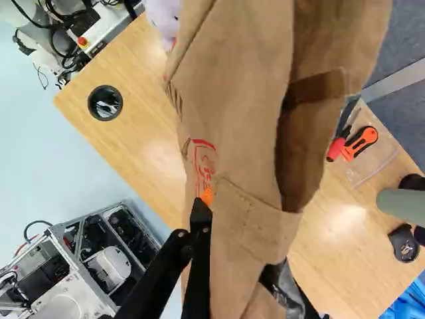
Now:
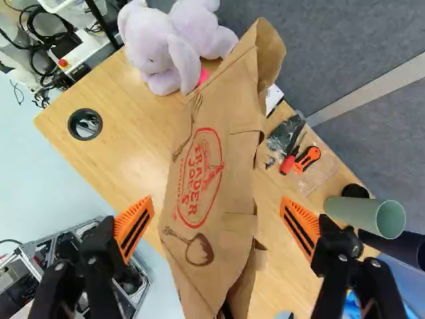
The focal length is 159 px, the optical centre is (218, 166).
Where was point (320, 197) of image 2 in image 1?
[373, 188]
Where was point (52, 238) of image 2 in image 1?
[80, 220]
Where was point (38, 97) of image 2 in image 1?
[61, 80]
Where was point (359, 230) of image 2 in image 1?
[417, 227]
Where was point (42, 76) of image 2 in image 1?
[64, 57]
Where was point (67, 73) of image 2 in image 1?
[87, 52]
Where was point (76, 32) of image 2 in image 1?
[94, 7]
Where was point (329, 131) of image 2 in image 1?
[390, 108]
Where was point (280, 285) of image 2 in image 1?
[317, 286]
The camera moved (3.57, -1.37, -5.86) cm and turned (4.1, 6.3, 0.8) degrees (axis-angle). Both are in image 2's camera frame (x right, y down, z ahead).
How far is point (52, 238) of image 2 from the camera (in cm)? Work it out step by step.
In image 1: (80, 220)
Lens distortion: too large to triangulate
Depth ≈ 65.0 cm
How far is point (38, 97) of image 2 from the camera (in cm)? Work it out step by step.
In image 1: (61, 80)
Lens distortion: too large to triangulate
Depth ≈ 69.8 cm
